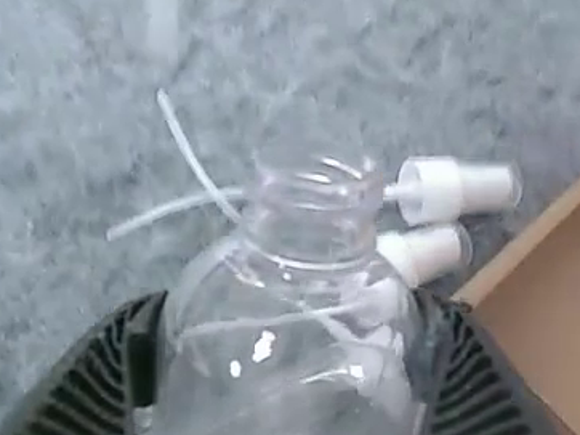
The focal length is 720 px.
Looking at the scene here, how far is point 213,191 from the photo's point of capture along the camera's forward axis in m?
0.25

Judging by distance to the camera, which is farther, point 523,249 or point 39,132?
point 39,132

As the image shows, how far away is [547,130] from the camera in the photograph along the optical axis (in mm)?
279

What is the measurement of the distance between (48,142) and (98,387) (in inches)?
6.27

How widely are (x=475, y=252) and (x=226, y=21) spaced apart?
0.414ft

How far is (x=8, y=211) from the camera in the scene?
234mm

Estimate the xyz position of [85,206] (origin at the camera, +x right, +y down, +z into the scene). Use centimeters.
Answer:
(-6.6, -0.4, 23.8)

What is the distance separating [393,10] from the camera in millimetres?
290

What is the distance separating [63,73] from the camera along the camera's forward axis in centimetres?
25.5

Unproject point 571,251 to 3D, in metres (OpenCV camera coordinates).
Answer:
(0.102, 0.012, 0.260)

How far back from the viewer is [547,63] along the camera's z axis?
0.959 ft

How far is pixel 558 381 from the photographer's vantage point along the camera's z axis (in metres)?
0.24

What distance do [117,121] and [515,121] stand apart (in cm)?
15.0

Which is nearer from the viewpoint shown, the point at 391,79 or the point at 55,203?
the point at 55,203

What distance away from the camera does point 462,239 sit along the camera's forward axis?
0.24m

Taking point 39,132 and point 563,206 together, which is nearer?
point 563,206

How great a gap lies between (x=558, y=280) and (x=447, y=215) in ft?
0.16
